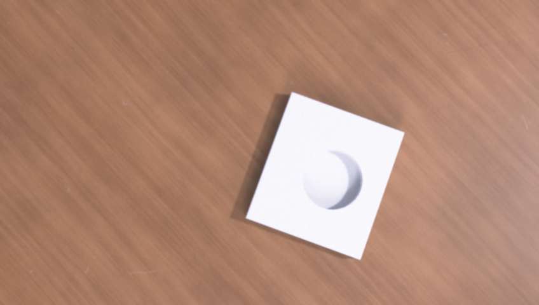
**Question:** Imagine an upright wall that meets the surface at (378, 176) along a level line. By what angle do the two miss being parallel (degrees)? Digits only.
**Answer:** 90

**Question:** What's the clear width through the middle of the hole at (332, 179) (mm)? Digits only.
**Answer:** 34

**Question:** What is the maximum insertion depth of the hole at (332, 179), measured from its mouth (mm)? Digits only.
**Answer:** 8

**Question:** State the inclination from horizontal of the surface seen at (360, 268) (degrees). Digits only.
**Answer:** 0

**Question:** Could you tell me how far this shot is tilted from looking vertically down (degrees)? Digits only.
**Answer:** 5

